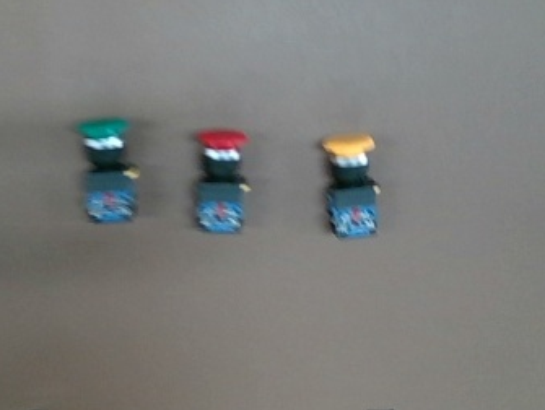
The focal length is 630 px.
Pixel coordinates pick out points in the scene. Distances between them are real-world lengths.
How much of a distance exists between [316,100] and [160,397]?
0.953 feet

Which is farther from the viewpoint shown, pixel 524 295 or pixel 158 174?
pixel 524 295

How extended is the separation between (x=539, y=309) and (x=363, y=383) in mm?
167

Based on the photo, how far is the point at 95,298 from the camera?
52.5 cm

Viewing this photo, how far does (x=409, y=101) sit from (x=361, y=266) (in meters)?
0.143

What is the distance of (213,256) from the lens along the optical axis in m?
0.529

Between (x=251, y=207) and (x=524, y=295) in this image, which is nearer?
(x=251, y=207)

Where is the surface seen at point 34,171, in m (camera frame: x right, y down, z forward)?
(-0.193, -0.027, 0.496)

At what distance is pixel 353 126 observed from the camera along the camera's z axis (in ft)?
1.704

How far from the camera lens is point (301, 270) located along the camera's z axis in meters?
0.541

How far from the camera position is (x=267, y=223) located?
0.529 meters

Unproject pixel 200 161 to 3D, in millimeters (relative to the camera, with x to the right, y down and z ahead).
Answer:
(-59, -35, 510)

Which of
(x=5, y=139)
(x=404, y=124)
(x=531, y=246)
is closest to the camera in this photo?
(x=5, y=139)

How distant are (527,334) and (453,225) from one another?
12.6 centimetres

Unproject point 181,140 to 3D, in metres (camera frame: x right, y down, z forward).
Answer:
(-0.074, -0.052, 0.505)

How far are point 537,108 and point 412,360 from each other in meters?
0.240

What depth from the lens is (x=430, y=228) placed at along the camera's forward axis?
54.6cm

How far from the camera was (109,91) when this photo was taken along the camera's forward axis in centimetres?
49.0

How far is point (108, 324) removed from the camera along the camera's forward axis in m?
0.531

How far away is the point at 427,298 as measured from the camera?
1.836 ft

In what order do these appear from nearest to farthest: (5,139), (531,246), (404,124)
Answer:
(5,139) → (404,124) → (531,246)

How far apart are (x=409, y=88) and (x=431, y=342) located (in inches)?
8.79

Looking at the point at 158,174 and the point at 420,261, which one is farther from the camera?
the point at 420,261
